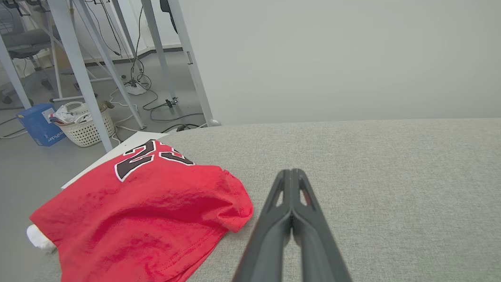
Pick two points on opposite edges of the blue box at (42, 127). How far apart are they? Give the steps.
True size ≈ 21.2 cm
Opposite edges: (33, 106), (50, 145)
Apparent size = √((50 - 33)² + (145 - 106)²) = 43 px
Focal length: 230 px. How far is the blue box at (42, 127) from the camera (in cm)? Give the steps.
Distance = focal length × true size / apparent size = 230 × 21.2 / 43 = 113.4 cm
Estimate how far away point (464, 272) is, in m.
0.203
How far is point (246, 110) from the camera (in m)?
0.713
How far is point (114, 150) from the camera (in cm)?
79.4
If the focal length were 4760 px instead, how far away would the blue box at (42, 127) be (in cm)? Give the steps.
Distance = focal length × true size / apparent size = 4760 × 21.2 / 43 = 2346.8 cm
